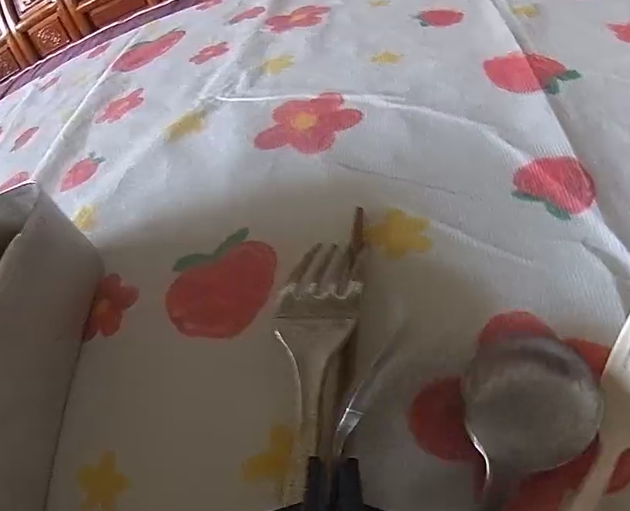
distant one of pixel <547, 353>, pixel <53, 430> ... pixel <53, 430>
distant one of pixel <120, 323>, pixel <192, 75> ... pixel <192, 75>
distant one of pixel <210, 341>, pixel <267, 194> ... pixel <267, 194>
